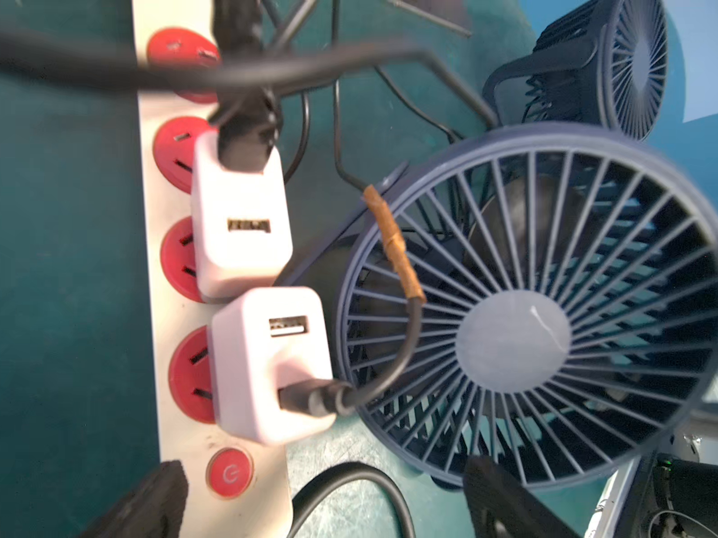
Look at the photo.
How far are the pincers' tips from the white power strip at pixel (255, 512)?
47 mm.

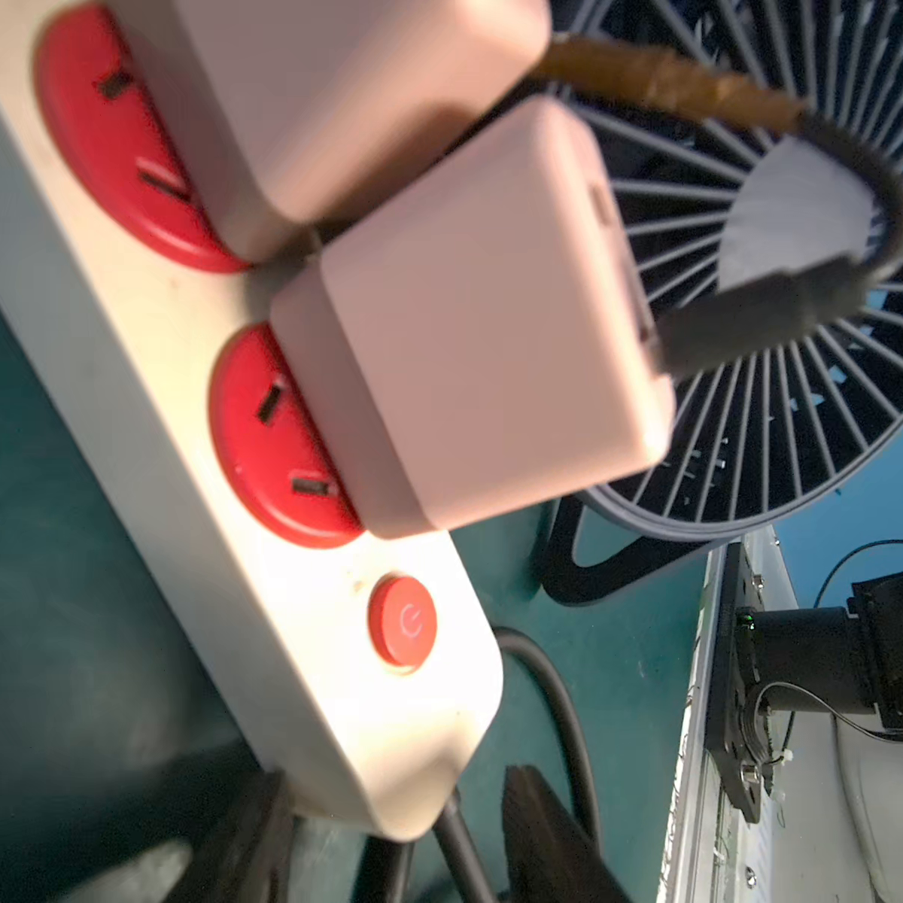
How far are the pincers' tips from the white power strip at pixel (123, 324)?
83 mm.

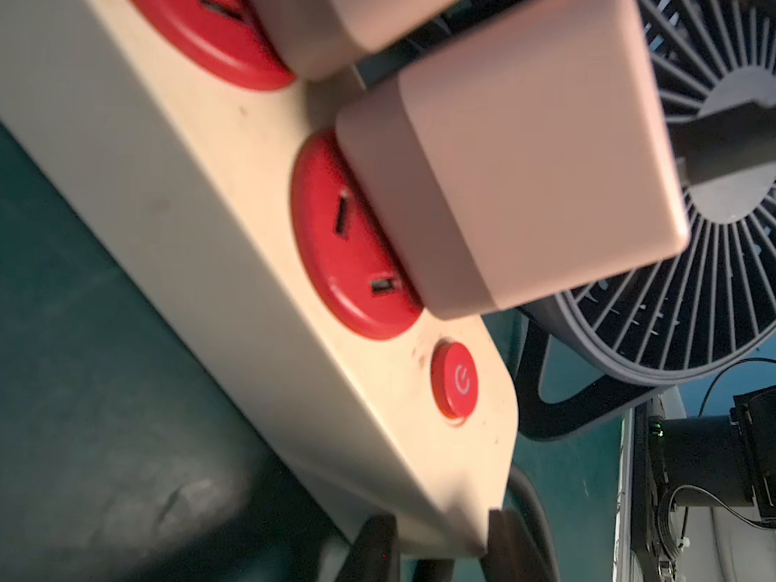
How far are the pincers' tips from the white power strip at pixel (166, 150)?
78 mm.

